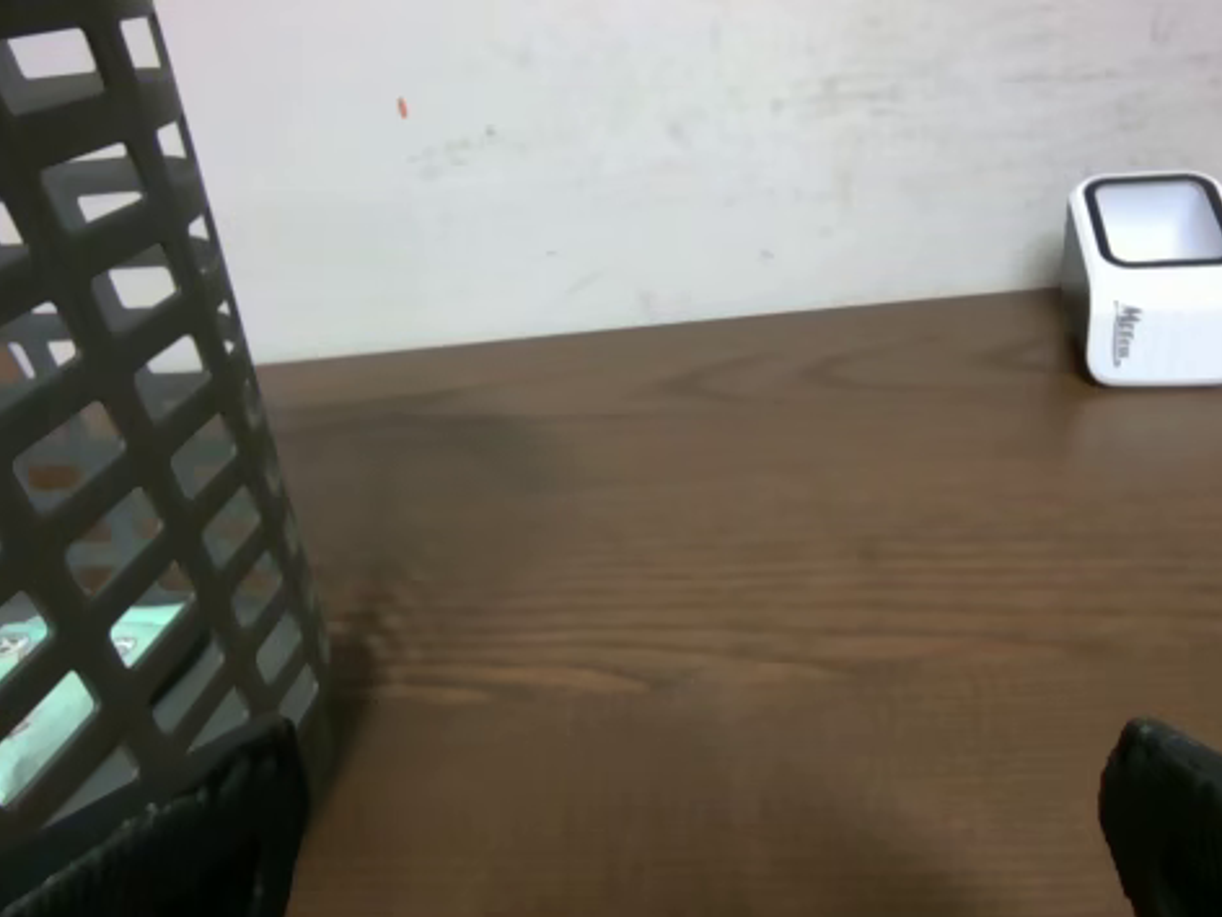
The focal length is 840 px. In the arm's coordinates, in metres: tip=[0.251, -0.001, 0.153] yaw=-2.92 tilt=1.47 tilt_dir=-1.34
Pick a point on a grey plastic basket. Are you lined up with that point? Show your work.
Grey plastic basket: pixel (97, 622)
Spot straight below the gripper: below the picture
Offset right in the picture ≈ -0.135 m
Offset up in the picture ≈ 0.074 m
Picture right, in the arm's axes = (cos(yaw), sin(yaw)) = (cos(-2.92), sin(-2.92)) = (-0.976, -0.220)
Picture up, in the arm's axes = (-sin(yaw), cos(yaw)) = (0.220, -0.976)
Move = offset right × picture right + offset up × picture up = -0.135 × (-0.976, -0.220) + 0.074 × (0.220, -0.976) = (0.148, -0.043) m
New position = tip + move = (0.251, -0.001) + (0.148, -0.043) = (0.399, -0.044) m
Length of the move = √(0.148² + (-0.043)²) = 0.154 m
Lined up (within 0.02 m)? 0.154 ≥ 0.02, so no
